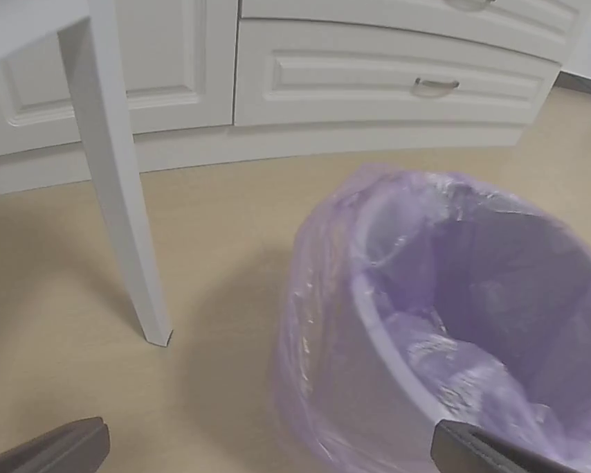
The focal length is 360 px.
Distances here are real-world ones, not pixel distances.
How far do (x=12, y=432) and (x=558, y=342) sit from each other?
53.2cm

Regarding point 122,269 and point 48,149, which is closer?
point 122,269

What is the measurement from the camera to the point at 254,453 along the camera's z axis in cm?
32.3

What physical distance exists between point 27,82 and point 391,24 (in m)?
0.56

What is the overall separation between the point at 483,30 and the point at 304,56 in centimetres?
36.4

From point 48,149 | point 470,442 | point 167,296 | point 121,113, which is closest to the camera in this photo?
point 470,442

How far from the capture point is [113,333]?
385 millimetres

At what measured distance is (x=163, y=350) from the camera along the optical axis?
382mm

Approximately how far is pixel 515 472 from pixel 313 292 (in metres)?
0.15

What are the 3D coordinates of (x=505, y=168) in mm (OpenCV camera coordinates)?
(521, -170, 818)

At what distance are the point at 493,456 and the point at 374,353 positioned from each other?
0.11 meters

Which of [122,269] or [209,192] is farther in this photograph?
[209,192]

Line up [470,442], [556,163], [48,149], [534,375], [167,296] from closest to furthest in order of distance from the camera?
[470,442], [534,375], [167,296], [48,149], [556,163]

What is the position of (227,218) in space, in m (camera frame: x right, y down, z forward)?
(-0.105, -0.028, 0.547)

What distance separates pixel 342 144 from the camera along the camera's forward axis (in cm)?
70.7

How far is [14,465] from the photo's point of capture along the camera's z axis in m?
0.05

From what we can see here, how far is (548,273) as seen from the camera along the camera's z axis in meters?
0.27

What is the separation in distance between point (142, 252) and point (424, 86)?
2.022 feet

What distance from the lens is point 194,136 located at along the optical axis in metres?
0.58

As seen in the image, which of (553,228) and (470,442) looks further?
(553,228)

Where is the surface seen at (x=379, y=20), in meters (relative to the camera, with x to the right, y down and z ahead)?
(0.139, -0.347, 0.523)

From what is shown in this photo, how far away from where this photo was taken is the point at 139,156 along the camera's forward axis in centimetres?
56.9

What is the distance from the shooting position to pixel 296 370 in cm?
21.8
